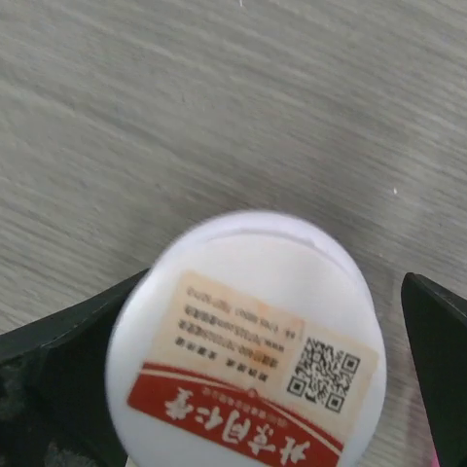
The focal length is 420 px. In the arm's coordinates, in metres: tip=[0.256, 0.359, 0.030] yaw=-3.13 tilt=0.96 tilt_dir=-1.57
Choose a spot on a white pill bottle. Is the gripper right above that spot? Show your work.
White pill bottle: at (248, 364)
Spot straight below the gripper: (280, 282)
Offset right in the image ≈ -0.003 m
Offset up in the image ≈ -0.008 m
Image right, in the arm's axes = (cos(yaw), sin(yaw)) = (cos(-3.13), sin(-3.13)) = (-1.000, -0.012)
Image up, in the arm's axes = (-sin(yaw), cos(yaw)) = (0.012, -1.000)
Move = offset right · image right + offset up · image up = -0.003 · (-1.000, -0.012) + (-0.008) · (0.012, -1.000) = (0.003, 0.008) m
Target = tip + move = (0.256, 0.359) + (0.003, 0.008) = (0.259, 0.367) m
Distance to move = √(0.003² + 0.008²) = 0.009 m
Lined up (within 0.02 m)? 0.009 < 0.02, so yes
